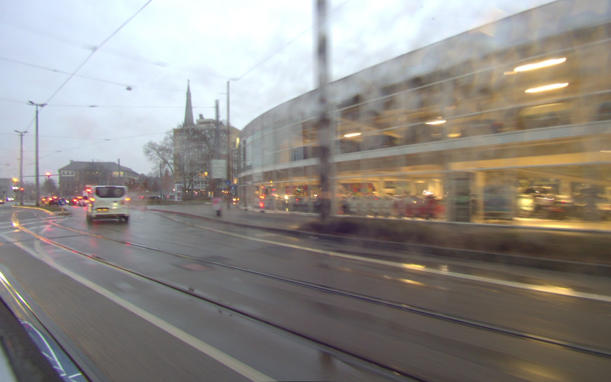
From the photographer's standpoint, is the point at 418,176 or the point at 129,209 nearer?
the point at 129,209

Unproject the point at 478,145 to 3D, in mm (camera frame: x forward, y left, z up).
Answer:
(12107, -6769, 1665)

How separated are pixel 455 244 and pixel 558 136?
6026 millimetres

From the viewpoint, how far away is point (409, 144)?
13410 millimetres

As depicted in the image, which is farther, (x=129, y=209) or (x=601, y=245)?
(x=129, y=209)

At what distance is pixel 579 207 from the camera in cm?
950

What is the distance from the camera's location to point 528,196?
36.3ft

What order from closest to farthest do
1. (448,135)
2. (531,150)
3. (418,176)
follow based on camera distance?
(531,150), (448,135), (418,176)

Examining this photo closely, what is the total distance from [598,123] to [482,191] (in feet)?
13.1

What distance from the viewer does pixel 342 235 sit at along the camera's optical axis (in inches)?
388

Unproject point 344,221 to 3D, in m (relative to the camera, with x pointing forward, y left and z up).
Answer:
(10.22, -1.41, -0.98)

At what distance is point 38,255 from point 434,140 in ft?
43.3

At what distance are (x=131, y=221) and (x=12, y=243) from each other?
24.3 ft

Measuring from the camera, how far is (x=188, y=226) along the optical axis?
14553mm

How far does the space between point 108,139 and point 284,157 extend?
47.0 feet

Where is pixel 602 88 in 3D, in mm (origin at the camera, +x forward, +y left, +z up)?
(9307, -8840, 2877)

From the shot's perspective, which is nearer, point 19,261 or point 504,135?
point 19,261

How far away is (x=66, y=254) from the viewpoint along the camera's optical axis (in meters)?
7.70

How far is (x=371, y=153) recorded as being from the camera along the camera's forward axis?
14.8m

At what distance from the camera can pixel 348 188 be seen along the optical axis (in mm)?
11026

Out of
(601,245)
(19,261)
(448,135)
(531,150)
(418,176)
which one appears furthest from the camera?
(418,176)

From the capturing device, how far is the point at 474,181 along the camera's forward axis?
1256 cm

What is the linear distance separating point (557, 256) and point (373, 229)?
436 centimetres
